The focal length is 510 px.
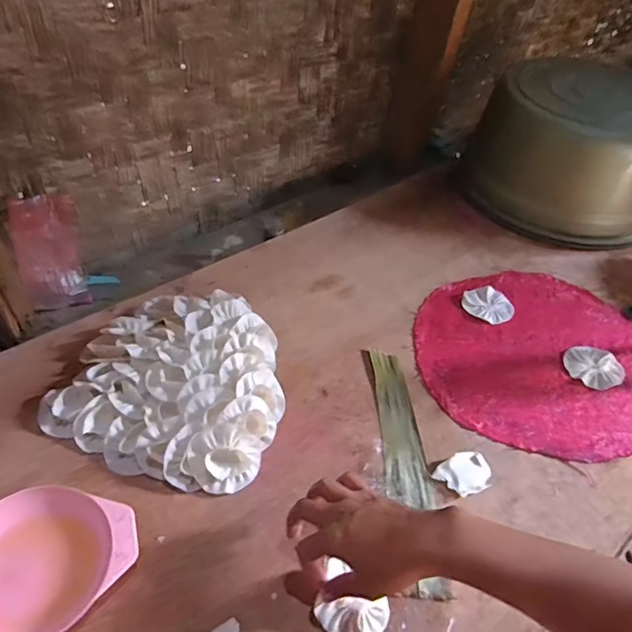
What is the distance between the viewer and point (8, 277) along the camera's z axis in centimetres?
75.7

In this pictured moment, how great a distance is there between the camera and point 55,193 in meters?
0.781

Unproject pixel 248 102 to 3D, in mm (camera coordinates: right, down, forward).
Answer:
(-118, -370, 890)

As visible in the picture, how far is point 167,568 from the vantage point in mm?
507

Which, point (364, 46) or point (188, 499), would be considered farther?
point (364, 46)

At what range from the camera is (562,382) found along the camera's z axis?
2.314ft

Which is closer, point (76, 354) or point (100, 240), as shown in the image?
point (76, 354)

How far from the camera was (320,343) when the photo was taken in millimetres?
729

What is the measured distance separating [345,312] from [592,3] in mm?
1157

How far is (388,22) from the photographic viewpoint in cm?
96.8

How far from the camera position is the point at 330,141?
1.078 m

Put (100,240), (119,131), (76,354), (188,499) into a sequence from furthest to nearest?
(100,240) > (119,131) > (76,354) > (188,499)

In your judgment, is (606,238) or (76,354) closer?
(76,354)

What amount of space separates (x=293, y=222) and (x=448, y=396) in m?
0.542

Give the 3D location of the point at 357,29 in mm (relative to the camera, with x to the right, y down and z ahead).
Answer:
(75, -522, 939)

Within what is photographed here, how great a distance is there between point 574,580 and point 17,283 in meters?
0.800

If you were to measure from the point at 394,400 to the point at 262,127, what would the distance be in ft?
1.872

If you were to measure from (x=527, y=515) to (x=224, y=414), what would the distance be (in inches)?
14.02

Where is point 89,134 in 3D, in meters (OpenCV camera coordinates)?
(-0.336, -0.269, 0.762)

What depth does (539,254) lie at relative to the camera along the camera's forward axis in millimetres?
881

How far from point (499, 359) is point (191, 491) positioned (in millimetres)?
446

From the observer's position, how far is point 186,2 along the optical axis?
2.364 feet

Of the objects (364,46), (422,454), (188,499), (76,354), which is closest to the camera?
(188,499)
